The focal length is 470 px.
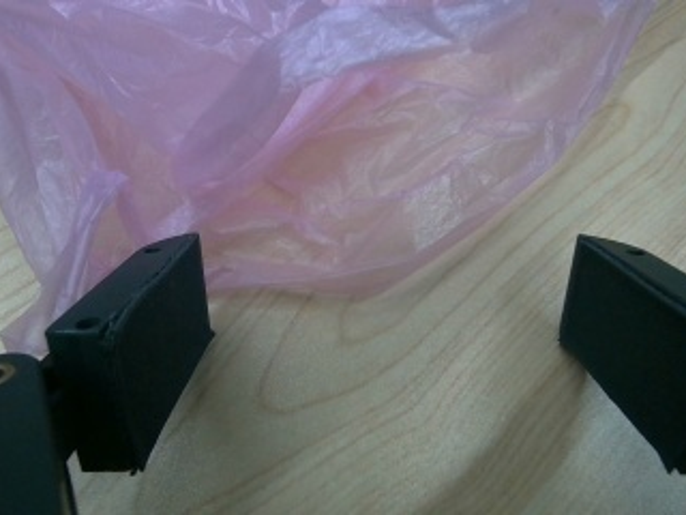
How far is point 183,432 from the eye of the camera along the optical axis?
3.67 inches

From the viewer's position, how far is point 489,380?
9.7 cm

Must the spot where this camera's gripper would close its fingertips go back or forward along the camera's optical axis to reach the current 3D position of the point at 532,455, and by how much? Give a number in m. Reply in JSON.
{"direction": "back", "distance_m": 0.023}

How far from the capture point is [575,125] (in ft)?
0.420

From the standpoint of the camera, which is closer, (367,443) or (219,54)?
(367,443)

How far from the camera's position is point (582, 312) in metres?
0.083

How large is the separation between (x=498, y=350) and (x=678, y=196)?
0.066 m

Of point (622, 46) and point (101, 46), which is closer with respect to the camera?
point (101, 46)

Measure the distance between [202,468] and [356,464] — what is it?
30mm

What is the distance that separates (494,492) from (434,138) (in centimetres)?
8.6

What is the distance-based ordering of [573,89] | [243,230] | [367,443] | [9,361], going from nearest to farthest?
[9,361] < [367,443] < [243,230] < [573,89]

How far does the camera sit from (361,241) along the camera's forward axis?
0.112 m

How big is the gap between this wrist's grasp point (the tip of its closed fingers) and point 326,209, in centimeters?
2.5

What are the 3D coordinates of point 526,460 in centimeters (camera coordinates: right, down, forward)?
(3.6, 4.0, 9.0)

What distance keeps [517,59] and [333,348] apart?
0.105 m

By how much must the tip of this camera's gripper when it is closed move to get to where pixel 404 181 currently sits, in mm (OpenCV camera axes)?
(5, -27, 6)

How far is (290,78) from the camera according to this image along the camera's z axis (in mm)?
111

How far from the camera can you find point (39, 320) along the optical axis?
3.77 inches

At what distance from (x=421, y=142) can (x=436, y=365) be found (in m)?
0.060

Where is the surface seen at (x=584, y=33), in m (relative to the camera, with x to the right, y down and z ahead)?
(0.076, -0.071, 0.145)

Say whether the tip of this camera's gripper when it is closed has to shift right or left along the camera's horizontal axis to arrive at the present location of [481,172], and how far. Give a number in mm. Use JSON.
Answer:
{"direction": "right", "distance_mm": 25}

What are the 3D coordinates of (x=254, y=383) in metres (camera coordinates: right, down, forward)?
(-0.019, 0.026, 0.098)

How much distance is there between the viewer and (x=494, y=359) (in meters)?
0.099

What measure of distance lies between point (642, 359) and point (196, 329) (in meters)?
0.074

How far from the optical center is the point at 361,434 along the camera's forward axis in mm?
93

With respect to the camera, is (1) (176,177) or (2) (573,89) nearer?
(1) (176,177)

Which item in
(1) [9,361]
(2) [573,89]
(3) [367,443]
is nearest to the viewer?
(1) [9,361]
